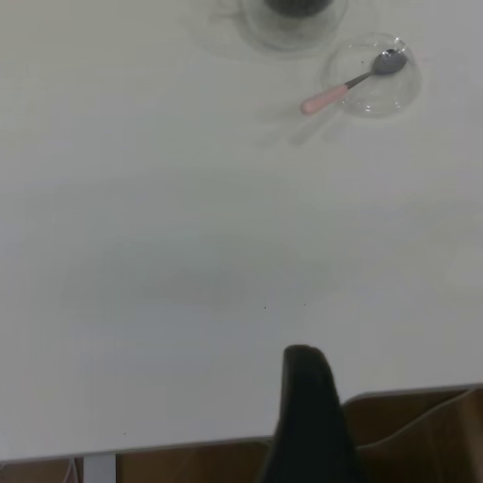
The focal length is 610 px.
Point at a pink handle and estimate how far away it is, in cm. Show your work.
Position in the image: (334, 95)
Endpoints: (301, 111), (347, 88)
Span in pixels = sqrt((347 - 301)**2 + (111 - 88)**2) = 51 px
Actual span ~ 4.9 cm
Distance from the camera = focal length * actual span / span in pixels = 610 * 4.9 / 51 = 58.6 cm
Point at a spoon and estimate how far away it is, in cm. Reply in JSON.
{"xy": [390, 60], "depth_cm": 58.6}
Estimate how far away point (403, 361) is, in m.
0.47
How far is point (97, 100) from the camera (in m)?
0.58
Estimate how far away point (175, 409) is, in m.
0.46
